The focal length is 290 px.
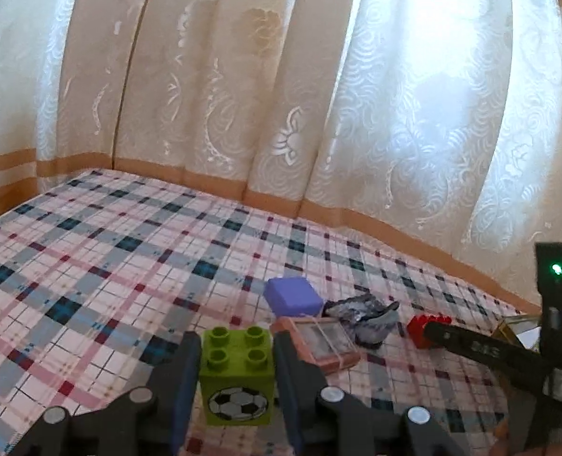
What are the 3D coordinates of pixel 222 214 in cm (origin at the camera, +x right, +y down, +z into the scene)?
(-6.5, -1.6, 32.0)

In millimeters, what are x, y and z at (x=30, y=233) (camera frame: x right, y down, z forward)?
(-216, -3, 186)

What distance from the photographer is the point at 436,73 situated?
295mm

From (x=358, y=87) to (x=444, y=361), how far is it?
0.951 feet

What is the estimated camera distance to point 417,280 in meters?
0.331

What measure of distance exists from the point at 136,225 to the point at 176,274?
8.1cm

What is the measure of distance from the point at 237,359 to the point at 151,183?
308 millimetres

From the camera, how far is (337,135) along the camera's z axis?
32.4 centimetres

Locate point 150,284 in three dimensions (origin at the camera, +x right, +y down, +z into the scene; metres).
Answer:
(-0.091, 0.039, 0.188)

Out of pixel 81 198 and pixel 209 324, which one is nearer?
pixel 209 324

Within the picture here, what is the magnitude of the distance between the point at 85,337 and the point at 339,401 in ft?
0.466

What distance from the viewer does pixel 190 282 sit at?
204mm

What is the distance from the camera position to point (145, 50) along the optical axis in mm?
277

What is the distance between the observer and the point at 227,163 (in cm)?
34.0

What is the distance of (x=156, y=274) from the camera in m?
0.200

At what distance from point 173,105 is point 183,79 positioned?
0.035m

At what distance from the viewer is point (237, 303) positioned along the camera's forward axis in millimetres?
200

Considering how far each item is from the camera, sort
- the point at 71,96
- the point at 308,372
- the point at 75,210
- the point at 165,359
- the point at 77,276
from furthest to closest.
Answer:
1. the point at 71,96
2. the point at 75,210
3. the point at 77,276
4. the point at 165,359
5. the point at 308,372

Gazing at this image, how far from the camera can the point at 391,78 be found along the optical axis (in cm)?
30.7

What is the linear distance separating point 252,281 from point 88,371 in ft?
0.465

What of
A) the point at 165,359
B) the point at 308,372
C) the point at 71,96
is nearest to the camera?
the point at 308,372

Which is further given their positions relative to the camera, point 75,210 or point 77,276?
point 75,210

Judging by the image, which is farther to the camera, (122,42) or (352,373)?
(122,42)
